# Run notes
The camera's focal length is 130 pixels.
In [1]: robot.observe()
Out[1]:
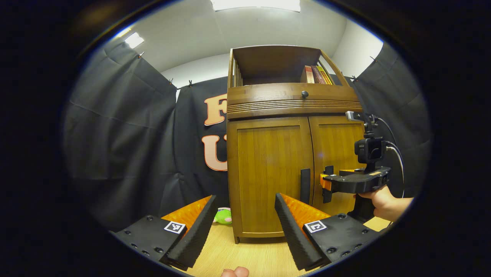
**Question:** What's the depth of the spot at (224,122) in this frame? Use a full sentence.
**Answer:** The estimated depth of the spot at (224,122) from the camera is 95.0 cm.

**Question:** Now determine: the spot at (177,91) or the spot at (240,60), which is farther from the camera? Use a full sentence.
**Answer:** Between the spot at (177,91) and the spot at (240,60), the one lying at greater depth is the spot at (177,91).

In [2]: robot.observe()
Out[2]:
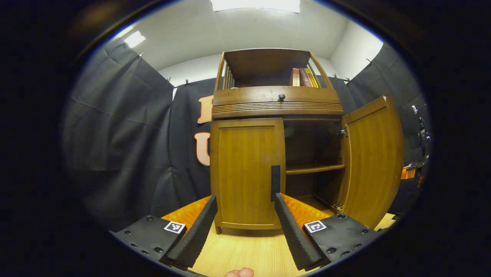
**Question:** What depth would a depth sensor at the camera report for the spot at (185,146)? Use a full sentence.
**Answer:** The distance from the camera to the spot at (185,146) is 108.9 cm.

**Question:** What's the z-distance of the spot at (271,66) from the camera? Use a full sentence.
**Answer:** The z-distance from the camera to the spot at (271,66) is 73.5 cm.

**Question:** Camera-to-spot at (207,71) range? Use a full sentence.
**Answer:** Along the camera's viewing axis, the spot at (207,71) is 184.1 cm out.

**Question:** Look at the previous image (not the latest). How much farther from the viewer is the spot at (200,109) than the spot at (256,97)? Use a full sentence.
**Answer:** Seen from the camera, the spot at (200,109) lies further off than the spot at (256,97) by about 63.0 cm.

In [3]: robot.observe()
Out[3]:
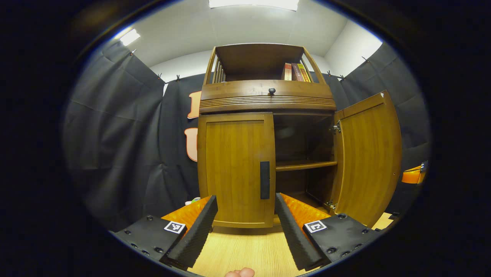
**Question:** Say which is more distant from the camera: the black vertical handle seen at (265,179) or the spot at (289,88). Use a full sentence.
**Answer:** Seen from the camera, of the black vertical handle seen at (265,179) and the spot at (289,88) the further one is the spot at (289,88).

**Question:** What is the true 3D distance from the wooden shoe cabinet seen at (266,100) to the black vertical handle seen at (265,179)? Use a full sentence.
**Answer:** The straight-line distance between the wooden shoe cabinet seen at (266,100) and the black vertical handle seen at (265,179) is 31.9 cm.

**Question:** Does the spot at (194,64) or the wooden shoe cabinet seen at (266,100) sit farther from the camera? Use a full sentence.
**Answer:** As for the spot at (194,64) and the wooden shoe cabinet seen at (266,100), the farther away is the spot at (194,64).

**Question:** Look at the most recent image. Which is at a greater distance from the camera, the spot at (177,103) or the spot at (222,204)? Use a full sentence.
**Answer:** Given the spot at (177,103) and the spot at (222,204), the farther one from the lens is the spot at (177,103).

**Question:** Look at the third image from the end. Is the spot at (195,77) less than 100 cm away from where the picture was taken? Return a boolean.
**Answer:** False

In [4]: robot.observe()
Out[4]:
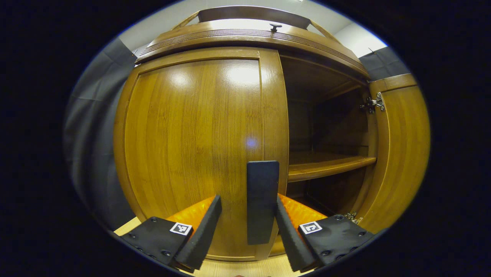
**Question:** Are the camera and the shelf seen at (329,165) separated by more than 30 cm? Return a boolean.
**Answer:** False

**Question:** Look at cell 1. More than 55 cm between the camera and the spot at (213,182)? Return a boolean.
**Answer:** True

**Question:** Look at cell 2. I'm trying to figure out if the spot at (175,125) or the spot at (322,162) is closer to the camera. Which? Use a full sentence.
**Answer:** Comparing the spot at (175,125) with the spot at (322,162), the nearer to the camera is the spot at (322,162).

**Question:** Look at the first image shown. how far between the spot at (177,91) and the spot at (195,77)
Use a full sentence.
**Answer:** The segment joining the spot at (177,91) and the spot at (195,77) has a length of 100.6 cm.

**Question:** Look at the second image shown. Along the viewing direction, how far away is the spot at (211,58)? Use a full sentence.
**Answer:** Along the camera's viewing axis, the spot at (211,58) is 185.4 cm out.

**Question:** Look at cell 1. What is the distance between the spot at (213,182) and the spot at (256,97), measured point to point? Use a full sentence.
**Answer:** The spot at (213,182) and the spot at (256,97) are 83.4 cm apart.

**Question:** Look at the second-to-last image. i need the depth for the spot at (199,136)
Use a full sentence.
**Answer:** The range from the camera to the spot at (199,136) is 43.4 cm.

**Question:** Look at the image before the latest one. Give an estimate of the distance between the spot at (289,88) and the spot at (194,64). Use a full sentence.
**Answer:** The actual distance between the spot at (289,88) and the spot at (194,64) is close to 218.5 cm.

